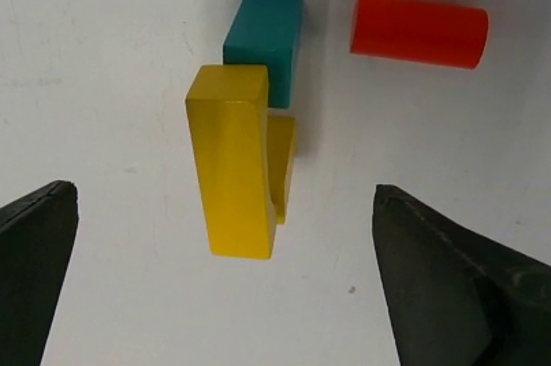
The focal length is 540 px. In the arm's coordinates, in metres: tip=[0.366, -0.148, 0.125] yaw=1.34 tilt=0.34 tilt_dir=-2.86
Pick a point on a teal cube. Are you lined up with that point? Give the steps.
Teal cube: pixel (265, 47)
Spot straight below the gripper: (245, 124)
Gap right in the picture ≈ 0.002 m
Gap up in the picture ≈ 0.016 m
Picture right, in the arm's axes = (cos(yaw), sin(yaw)) = (cos(1.34), sin(1.34)) = (0.229, 0.973)
Picture up, in the arm's axes = (-sin(yaw), cos(yaw)) = (-0.973, 0.229)
Move = gap right * picture right + gap up * picture up = 0.002 * (0.229, 0.973) + 0.016 * (-0.973, 0.229) = (-0.015, 0.006) m
Goal = tip + move = (0.366, -0.148) + (-0.015, 0.006) = (0.351, -0.142) m
Distance to move = sqrt((-0.015)^2 + 0.006^2) = 0.016 m
Lined up (within 0.02 m)? 0.016 < 0.02, so yes
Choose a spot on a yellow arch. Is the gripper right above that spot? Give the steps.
Yellow arch: pixel (231, 165)
Spot straight below the gripper: (245, 124)
Gap right in the picture ≈ -0.005 m
Gap up in the picture ≈ -0.018 m
Picture right, in the arm's axes = (cos(yaw), sin(yaw)) = (cos(1.34), sin(1.34)) = (0.229, 0.973)
Picture up, in the arm's axes = (-sin(yaw), cos(yaw)) = (-0.973, 0.229)
Move = gap right * picture right + gap up * picture up = -0.005 * (0.229, 0.973) + (-0.018) * (-0.973, 0.229) = (0.016, -0.009) m
Goal = tip + move = (0.366, -0.148) + (0.016, -0.009) = (0.382, -0.157) m
Distance to move = sqrt(0.016^2 + (-0.009)^2) = 0.018 m
Lined up (within 0.02 m)? 0.018 < 0.02, so yes
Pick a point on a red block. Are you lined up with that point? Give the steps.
Red block: pixel (419, 30)
Spot straight below the gripper: (245, 124)
Gap right in the picture ≈ 0.059 m
Gap up in the picture ≈ 0.015 m
Picture right, in the arm's axes = (cos(yaw), sin(yaw)) = (cos(1.34), sin(1.34)) = (0.229, 0.973)
Picture up, in the arm's axes = (-sin(yaw), cos(yaw)) = (-0.973, 0.229)
Move = gap right * picture right + gap up * picture up = 0.059 * (0.229, 0.973) + 0.015 * (-0.973, 0.229) = (-0.001, 0.061) m
Goal = tip + move = (0.366, -0.148) + (-0.001, 0.061) = (0.365, -0.087) m
Distance to move = sqrt((-0.001)^2 + 0.061^2) = 0.061 m
Lined up (within 0.02 m)? 0.061 >= 0.02, so no
